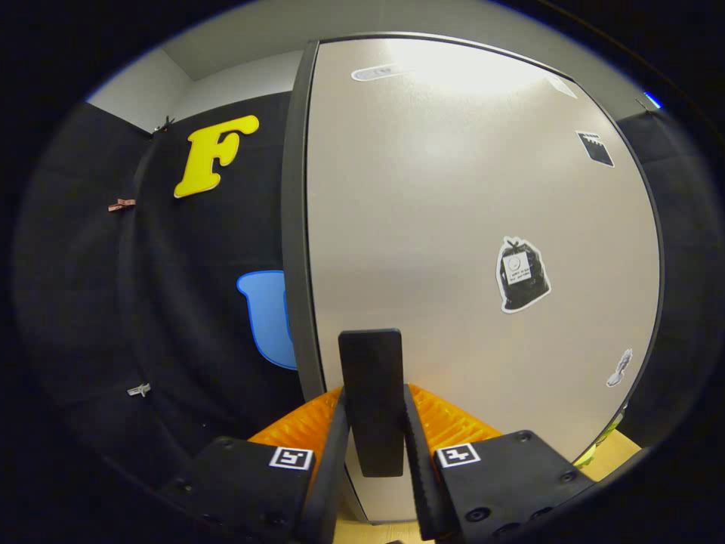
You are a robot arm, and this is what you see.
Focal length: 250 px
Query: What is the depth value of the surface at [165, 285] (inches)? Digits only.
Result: 22.1
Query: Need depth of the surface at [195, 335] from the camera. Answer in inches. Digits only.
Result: 22.9
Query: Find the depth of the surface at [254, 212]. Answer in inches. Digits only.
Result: 24.5
